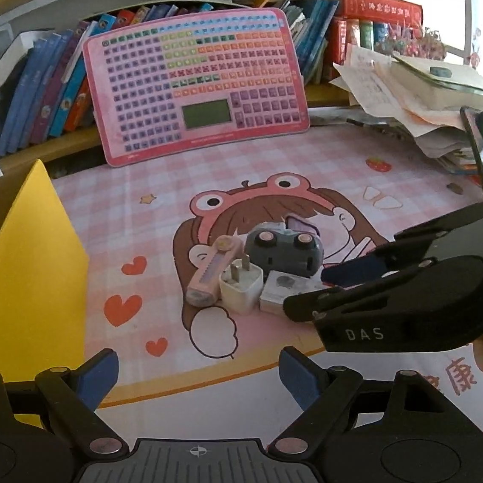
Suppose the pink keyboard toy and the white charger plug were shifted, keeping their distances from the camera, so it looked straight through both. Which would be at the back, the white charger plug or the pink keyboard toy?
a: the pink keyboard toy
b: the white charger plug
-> a
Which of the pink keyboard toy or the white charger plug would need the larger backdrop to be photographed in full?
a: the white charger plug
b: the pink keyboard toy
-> b
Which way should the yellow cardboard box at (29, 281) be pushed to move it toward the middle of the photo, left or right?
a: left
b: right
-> b
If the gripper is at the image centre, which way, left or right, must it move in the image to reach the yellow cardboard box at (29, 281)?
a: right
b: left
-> b
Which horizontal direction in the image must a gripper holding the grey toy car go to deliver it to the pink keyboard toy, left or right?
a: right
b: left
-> b
